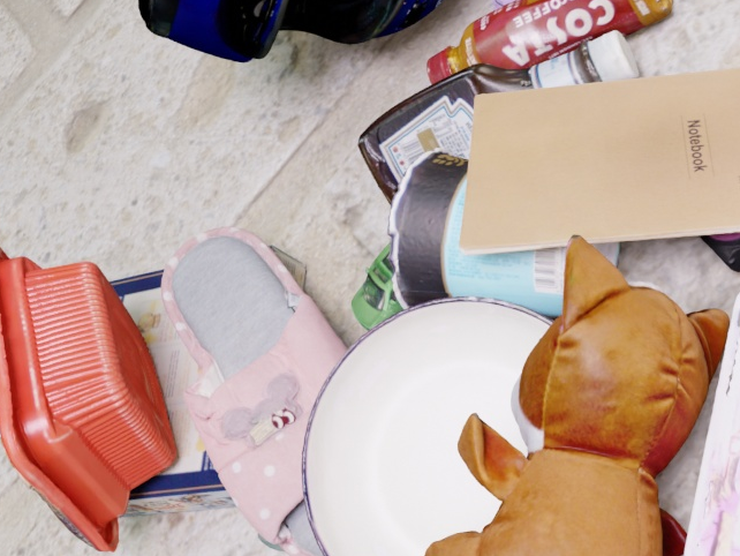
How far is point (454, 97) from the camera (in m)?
0.70
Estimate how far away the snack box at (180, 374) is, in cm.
78.7
